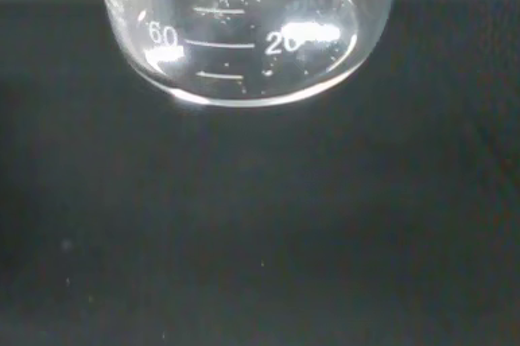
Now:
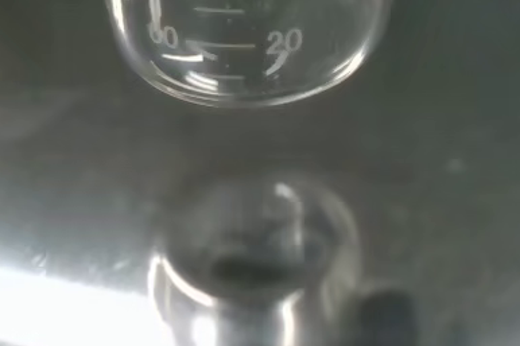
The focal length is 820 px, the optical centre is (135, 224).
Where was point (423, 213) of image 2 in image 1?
out of view
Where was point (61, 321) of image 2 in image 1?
out of view
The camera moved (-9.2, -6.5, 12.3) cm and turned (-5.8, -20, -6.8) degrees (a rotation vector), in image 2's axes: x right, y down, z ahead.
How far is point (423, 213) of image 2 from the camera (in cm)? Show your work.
In image 1: out of view, so can't triangulate
Depth by eye ≈ 15.7 cm
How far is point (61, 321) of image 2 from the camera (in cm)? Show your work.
In image 1: out of view, so can't triangulate
Depth by eye ≈ 15.0 cm
